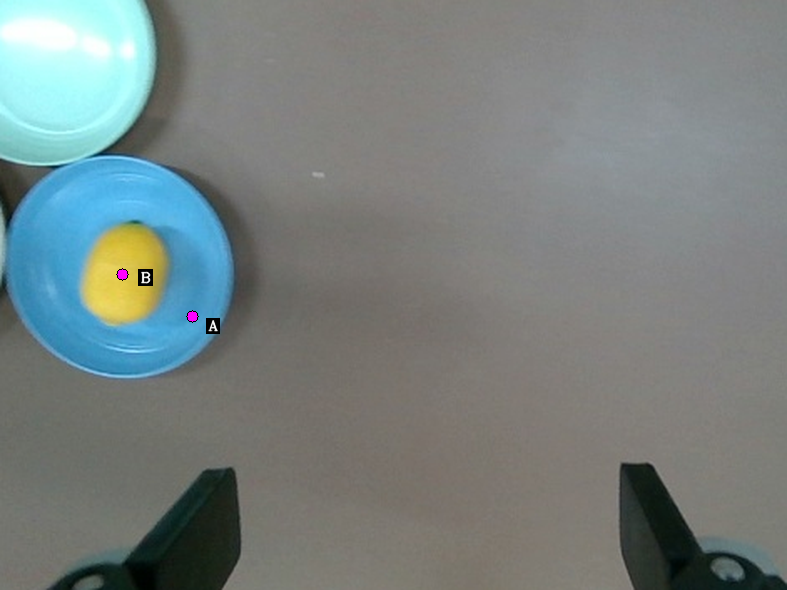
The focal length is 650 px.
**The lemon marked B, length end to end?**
3.5 in

